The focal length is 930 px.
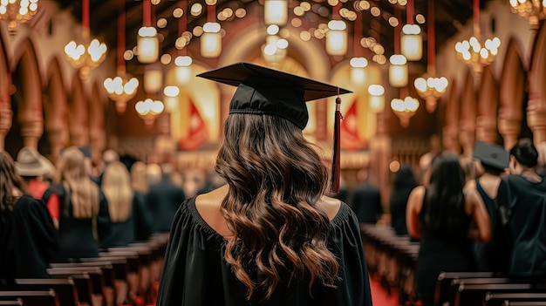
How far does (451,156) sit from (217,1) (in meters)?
19.4

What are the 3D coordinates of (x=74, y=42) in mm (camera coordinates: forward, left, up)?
(14453, 3089, 1724)

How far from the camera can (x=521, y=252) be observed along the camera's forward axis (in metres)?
6.65

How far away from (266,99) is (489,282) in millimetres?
4219

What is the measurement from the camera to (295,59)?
28688mm

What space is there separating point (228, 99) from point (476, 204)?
71.3ft

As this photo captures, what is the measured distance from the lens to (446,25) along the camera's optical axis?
22.7 metres

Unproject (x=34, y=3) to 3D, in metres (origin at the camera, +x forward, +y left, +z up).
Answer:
(9.31, 2.39, 1.50)

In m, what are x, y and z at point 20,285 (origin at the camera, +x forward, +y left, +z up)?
(6.38, 1.73, -0.91)

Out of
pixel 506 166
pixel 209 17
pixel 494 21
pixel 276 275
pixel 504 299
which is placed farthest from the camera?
pixel 209 17

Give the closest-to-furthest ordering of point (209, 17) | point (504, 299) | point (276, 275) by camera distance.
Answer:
1. point (276, 275)
2. point (504, 299)
3. point (209, 17)

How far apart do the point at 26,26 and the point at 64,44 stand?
3518 mm

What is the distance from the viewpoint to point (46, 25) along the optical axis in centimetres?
1853

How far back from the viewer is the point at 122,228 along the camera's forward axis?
10.6 meters

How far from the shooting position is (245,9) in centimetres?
2858

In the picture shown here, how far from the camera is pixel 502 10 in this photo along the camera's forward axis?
60.0ft

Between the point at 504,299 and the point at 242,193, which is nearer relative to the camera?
the point at 242,193

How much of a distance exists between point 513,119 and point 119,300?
1167 centimetres

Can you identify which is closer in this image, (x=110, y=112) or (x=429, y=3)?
(x=429, y=3)

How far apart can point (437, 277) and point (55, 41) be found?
1418 centimetres

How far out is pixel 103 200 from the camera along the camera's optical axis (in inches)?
336

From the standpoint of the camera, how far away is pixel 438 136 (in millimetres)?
27609
